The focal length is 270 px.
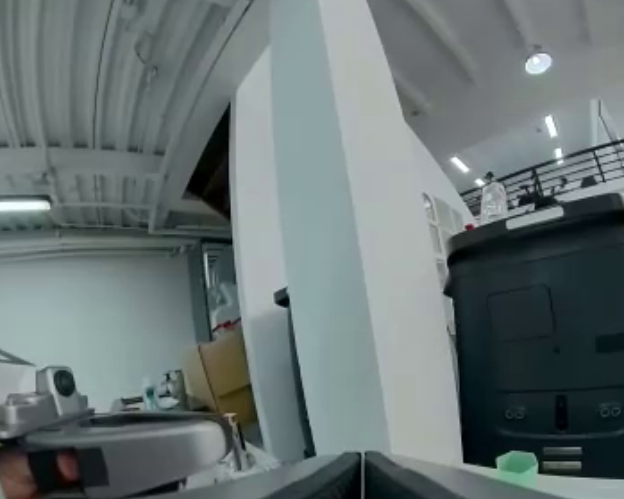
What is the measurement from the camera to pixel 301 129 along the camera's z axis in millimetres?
555

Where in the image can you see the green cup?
[517, 467]

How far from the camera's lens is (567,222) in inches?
16.97

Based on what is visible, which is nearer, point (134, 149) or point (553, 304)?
point (553, 304)

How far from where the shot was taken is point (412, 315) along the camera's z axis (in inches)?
16.68

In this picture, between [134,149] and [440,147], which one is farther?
[440,147]

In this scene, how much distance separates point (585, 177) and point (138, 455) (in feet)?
21.39

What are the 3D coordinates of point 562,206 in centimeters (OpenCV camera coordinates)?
(50.4, -12.2, 42.8)

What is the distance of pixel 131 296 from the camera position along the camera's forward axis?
3156mm

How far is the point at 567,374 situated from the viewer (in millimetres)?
385

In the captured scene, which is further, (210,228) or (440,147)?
(440,147)

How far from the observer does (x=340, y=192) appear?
439 mm

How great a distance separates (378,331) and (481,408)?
0.46 m

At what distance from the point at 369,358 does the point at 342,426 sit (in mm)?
149

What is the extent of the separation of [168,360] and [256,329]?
2.55m

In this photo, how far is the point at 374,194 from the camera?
455 mm

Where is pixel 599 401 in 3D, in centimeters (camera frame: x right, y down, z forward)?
(61.6, 29.2, 31.5)

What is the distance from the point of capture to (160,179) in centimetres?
254.3
